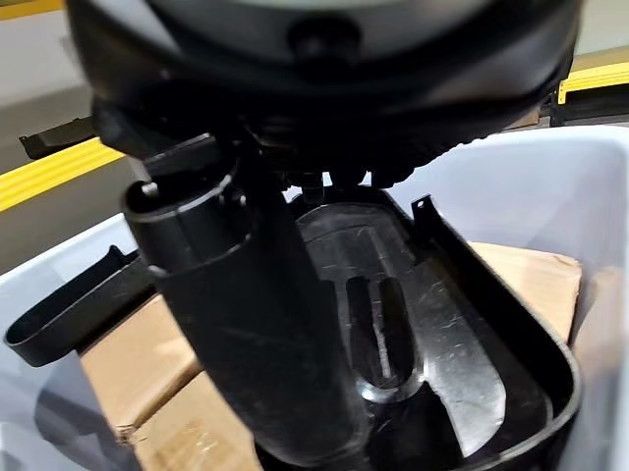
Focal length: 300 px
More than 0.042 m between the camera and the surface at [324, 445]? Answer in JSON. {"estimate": true}
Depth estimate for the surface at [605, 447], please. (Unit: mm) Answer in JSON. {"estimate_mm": 101}
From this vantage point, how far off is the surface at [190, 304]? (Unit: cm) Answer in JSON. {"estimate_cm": 6.2}
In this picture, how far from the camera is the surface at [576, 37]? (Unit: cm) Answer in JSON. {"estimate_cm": 6.1}
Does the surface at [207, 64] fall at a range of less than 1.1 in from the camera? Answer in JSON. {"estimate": false}
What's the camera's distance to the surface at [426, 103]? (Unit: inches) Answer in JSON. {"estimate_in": 2.2}
